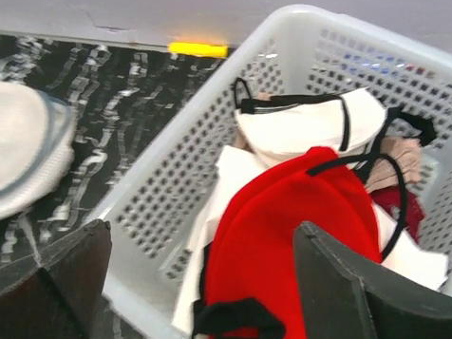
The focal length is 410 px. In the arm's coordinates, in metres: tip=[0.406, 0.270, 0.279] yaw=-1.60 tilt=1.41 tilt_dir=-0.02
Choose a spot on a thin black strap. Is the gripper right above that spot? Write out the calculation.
Thin black strap: pixel (361, 158)
Spot straight below the gripper: (228, 312)
Gap right in the image ≈ 0.089 m
Gap up in the image ≈ 0.081 m
Image right, in the arm's axes = (cos(yaw), sin(yaw)) = (cos(-1.60), sin(-1.60)) = (-0.029, -1.000)
Image up, in the arm's axes = (-sin(yaw), cos(yaw)) = (1.000, -0.029)
Move = gap right * image right + gap up * image up = 0.089 * (-0.029, -1.000) + 0.081 * (1.000, -0.029) = (0.078, -0.091) m
Target = tip + move = (0.406, 0.270) + (0.078, -0.091) = (0.484, 0.179) m
Length of the move = sqrt(0.078^2 + (-0.091)^2) = 0.120 m
Lined up (within 0.02 m)? 0.120 >= 0.02, so no
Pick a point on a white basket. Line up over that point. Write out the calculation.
White basket: pixel (313, 52)
Spot straight below the gripper: (228, 312)
Gap right in the image ≈ 0.097 m
Gap up in the image ≈ 0.289 m
Image right, in the arm's axes = (cos(yaw), sin(yaw)) = (cos(-1.60), sin(-1.60)) = (-0.029, -1.000)
Image up, in the arm's axes = (-sin(yaw), cos(yaw)) = (1.000, -0.029)
Move = gap right * image right + gap up * image up = 0.097 * (-0.029, -1.000) + 0.289 * (1.000, -0.029) = (0.286, -0.105) m
Target = tip + move = (0.406, 0.270) + (0.286, -0.105) = (0.692, 0.165) m
Length of the move = sqrt(0.286^2 + (-0.105)^2) = 0.305 m
Lined up before the move (within 0.02 m)? 0.305 >= 0.02, so no
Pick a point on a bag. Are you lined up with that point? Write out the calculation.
Bag: pixel (308, 190)
Spot straight below the gripper: (228, 312)
Gap right in the image ≈ 0.055 m
Gap up in the image ≈ 0.065 m
Image right, in the arm's axes = (cos(yaw), sin(yaw)) = (cos(-1.60), sin(-1.60)) = (-0.029, -1.000)
Image up, in the arm's axes = (-sin(yaw), cos(yaw)) = (1.000, -0.029)
Move = gap right * image right + gap up * image up = 0.055 * (-0.029, -1.000) + 0.065 * (1.000, -0.029) = (0.063, -0.057) m
Target = tip + move = (0.406, 0.270) + (0.063, -0.057) = (0.469, 0.213) m
Length of the move = sqrt(0.063^2 + (-0.057)^2) = 0.085 m
Lined up (within 0.02 m)? 0.085 >= 0.02, so no
